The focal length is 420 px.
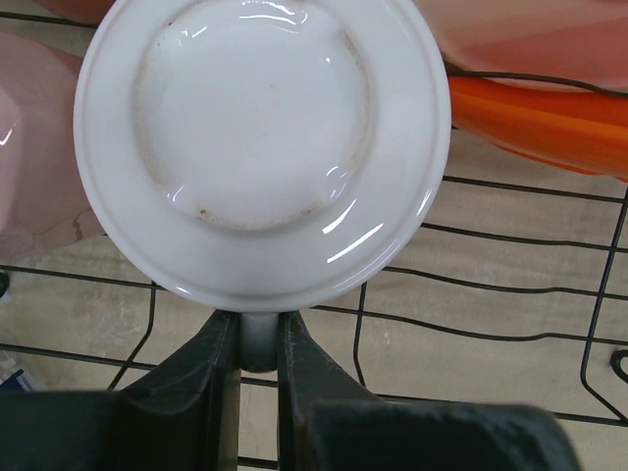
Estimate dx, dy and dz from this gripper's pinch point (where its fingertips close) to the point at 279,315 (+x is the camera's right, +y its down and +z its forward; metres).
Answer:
(0.008, -0.002, -0.026)

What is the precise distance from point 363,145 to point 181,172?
0.158ft

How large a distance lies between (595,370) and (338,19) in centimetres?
28.0

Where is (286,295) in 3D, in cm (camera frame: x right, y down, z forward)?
(-0.8, 1.6, 11.5)

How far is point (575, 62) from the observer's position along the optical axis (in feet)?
0.66

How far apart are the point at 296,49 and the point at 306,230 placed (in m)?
0.05

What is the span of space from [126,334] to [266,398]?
98mm

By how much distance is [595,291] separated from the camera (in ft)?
0.87

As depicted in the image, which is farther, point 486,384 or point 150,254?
point 486,384

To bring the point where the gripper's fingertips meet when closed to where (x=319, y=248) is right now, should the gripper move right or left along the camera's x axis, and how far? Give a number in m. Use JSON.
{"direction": "right", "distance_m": 0.020}

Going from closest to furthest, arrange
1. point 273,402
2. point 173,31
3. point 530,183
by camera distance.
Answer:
point 173,31, point 530,183, point 273,402

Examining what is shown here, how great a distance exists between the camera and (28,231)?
0.381ft

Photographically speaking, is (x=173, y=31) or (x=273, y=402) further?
(x=273, y=402)

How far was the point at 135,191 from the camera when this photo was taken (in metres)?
0.11

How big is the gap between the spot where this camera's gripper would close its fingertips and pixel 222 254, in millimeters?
41

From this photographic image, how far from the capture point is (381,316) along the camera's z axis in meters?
0.26

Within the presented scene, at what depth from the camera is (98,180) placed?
0.11 metres

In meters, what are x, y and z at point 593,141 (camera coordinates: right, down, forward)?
(0.076, -0.025, 0.120)

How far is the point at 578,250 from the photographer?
0.26 metres

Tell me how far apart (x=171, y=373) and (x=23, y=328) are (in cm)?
23.1

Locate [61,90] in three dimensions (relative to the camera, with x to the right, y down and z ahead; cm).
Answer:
(-7.5, -4.3, 12.0)

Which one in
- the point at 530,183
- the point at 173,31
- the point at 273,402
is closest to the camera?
the point at 173,31

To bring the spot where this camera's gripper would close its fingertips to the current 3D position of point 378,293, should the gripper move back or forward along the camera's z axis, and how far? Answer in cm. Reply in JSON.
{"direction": "forward", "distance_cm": 11.3}

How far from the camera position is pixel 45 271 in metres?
0.23

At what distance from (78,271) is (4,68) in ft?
0.54

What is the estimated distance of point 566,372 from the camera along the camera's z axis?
0.912ft

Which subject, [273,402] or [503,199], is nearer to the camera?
[503,199]
